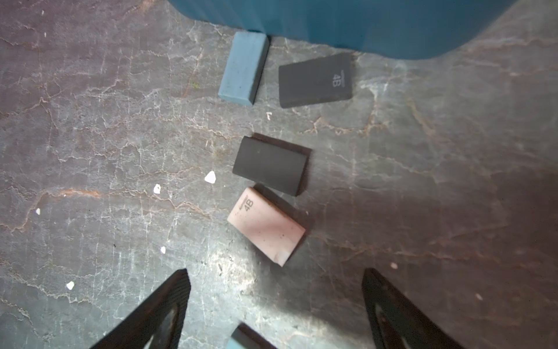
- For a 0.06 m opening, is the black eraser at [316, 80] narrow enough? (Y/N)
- Y
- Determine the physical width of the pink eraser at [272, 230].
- roughly 0.025 m
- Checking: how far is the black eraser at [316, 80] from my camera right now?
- roughly 0.120 m
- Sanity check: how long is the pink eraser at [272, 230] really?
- roughly 0.044 m
